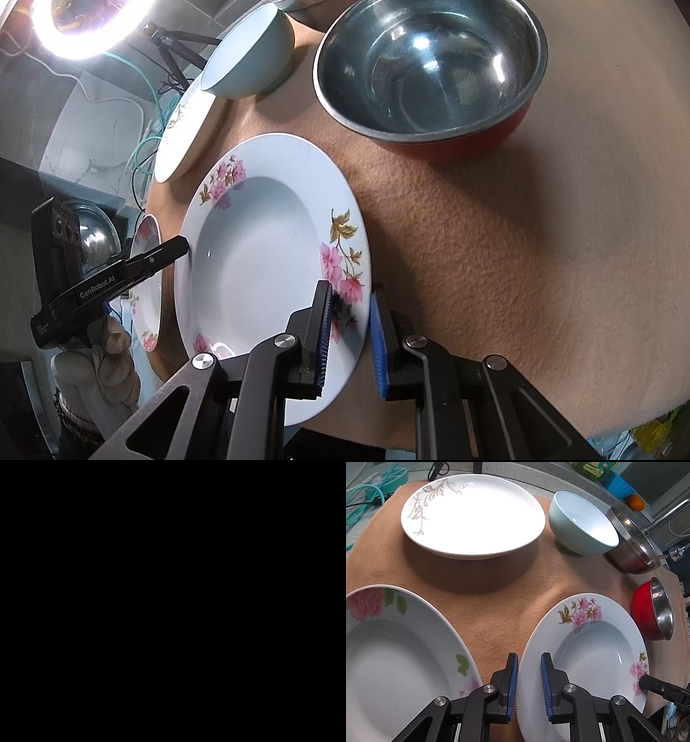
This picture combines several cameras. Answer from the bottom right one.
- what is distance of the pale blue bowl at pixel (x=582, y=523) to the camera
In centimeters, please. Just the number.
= 21.9
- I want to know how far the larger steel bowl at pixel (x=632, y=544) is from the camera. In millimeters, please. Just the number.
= 187
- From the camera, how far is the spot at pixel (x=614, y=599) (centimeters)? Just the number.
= 22.0
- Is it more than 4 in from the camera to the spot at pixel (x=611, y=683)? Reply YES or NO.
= YES
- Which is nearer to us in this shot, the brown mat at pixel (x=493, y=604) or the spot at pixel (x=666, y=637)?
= brown mat at pixel (x=493, y=604)
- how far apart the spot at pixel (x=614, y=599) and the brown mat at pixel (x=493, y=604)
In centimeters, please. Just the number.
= 18.7
